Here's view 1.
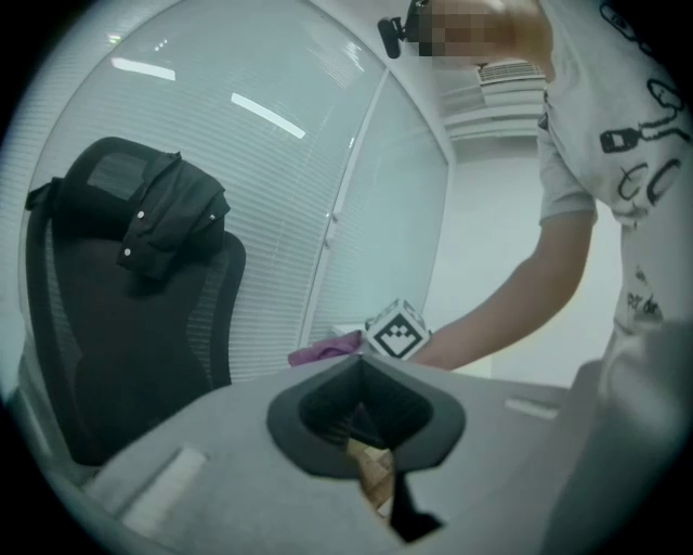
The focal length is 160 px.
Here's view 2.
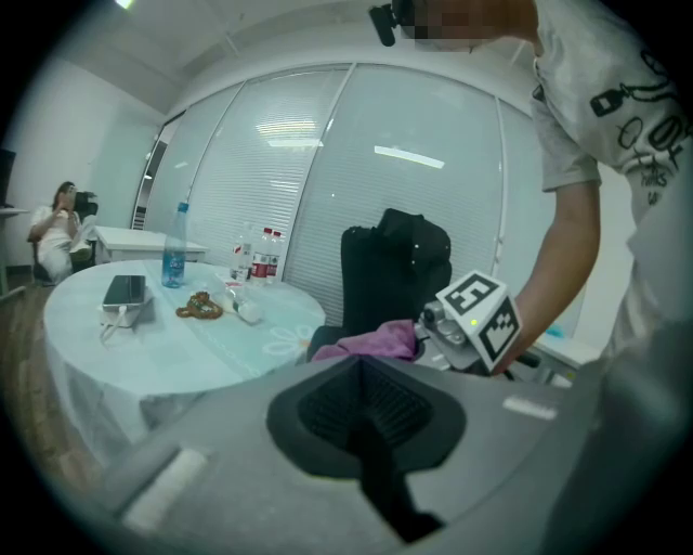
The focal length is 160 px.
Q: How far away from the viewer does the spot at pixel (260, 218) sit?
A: 87.3 centimeters.
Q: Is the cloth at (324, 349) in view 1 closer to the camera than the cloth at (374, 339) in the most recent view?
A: No.
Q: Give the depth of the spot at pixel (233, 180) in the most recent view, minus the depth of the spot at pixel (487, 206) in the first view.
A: -36.8 centimeters.
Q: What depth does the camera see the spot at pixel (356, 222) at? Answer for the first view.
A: 72.7 centimeters.
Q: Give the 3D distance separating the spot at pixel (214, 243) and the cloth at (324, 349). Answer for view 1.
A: 31.6 centimeters.
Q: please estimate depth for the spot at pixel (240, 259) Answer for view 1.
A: 40.2 centimeters.
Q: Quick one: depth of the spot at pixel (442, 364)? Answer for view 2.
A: 14.2 centimeters.
